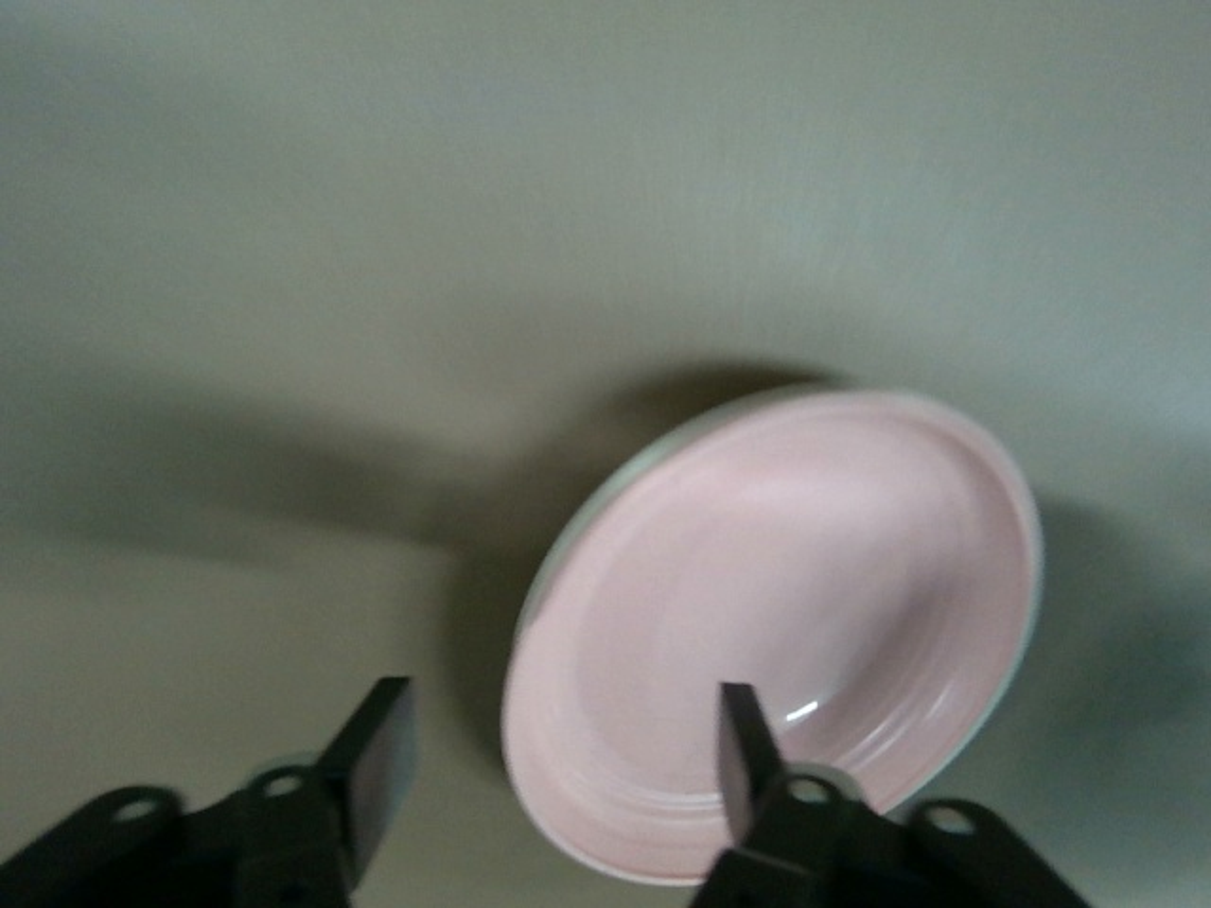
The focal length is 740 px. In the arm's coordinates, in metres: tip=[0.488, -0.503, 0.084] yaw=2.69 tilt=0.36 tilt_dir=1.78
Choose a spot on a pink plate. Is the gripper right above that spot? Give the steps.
Pink plate: pixel (825, 549)
Spot straight below the gripper: (527, 583)
Offset right in the image ≈ 0.106 m
Offset up in the image ≈ -0.006 m, after correcting for the viewing angle (in raw pixels, the point is above the landing spot)
Image right, in the arm's axes = (cos(yaw), sin(yaw)) = (cos(2.69), sin(2.69)) = (-0.900, 0.436)
Image up, in the arm's axes = (-sin(yaw), cos(yaw)) = (-0.436, -0.900)
Move = offset right × image right + offset up × image up = 0.106 × (-0.900, 0.436) + (-0.006) × (-0.436, -0.900) = (-0.093, 0.052) m
Target = tip + move = (0.488, -0.503) + (-0.093, 0.052) = (0.395, -0.451) m
Length of the move = √((-0.093)² + 0.052²) = 0.107 m
Lined up (within 0.02 m)? 0.107 ≥ 0.02, so no
